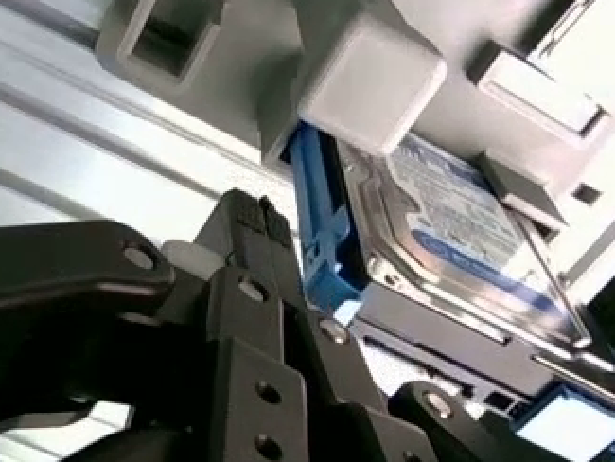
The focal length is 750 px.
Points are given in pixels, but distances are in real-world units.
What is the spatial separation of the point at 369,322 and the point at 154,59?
5.54 inches

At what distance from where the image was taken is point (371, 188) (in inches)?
9.88

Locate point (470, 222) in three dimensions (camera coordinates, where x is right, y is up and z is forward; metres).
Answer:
(0.057, 0.002, 0.276)

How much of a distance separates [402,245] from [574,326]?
0.07m

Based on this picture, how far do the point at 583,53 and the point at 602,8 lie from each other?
0.02 m

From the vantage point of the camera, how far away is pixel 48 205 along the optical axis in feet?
1.16

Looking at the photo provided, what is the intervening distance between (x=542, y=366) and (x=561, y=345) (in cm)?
1.4

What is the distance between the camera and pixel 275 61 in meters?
0.32

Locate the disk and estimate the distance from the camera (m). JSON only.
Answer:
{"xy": [453, 233], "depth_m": 0.256}

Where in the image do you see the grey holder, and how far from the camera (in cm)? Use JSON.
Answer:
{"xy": [358, 53], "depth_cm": 18.2}

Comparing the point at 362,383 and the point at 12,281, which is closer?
the point at 12,281

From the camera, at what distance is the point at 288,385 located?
99 millimetres

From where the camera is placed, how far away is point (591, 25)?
313mm

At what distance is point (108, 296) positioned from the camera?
10.5cm

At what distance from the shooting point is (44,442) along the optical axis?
16.71 inches

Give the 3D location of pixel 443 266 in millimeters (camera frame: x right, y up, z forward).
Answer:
(40, -11, 229)

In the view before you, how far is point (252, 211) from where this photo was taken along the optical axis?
0.536 ft

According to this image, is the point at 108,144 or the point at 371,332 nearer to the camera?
the point at 371,332

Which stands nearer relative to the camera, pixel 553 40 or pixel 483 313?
pixel 483 313
